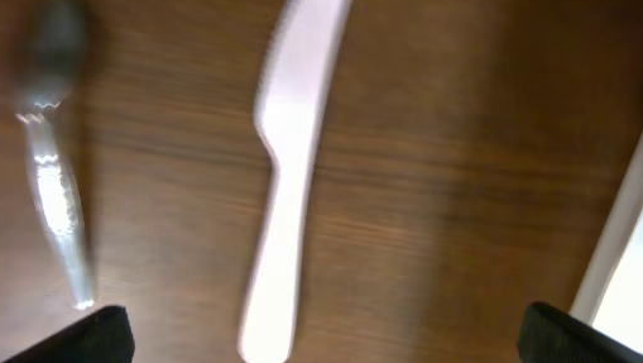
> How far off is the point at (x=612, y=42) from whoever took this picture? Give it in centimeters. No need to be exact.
In this image, the depth of the point at (x=612, y=42) is roughly 14 cm.
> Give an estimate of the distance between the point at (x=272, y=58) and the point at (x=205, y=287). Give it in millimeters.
A straight line from the point at (x=272, y=58) to the point at (x=205, y=287) would be 102 mm long.
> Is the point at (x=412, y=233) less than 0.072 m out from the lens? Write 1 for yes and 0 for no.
0
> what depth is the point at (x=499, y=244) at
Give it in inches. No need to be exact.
The camera is separated from the point at (x=499, y=244) by 6 in.
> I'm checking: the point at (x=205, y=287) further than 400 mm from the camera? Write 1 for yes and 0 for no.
0
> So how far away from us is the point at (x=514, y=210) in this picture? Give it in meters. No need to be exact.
From the viewpoint of this photo, the point at (x=514, y=210) is 0.16 m away.
